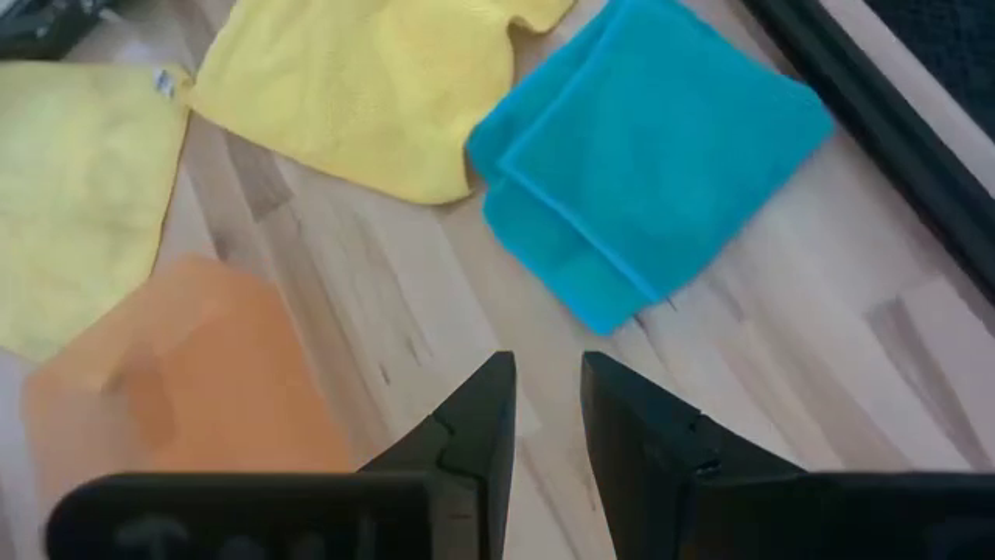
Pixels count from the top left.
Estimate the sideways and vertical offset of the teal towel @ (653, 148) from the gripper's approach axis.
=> 7.5 centimeters to the right; 2.6 centimeters up
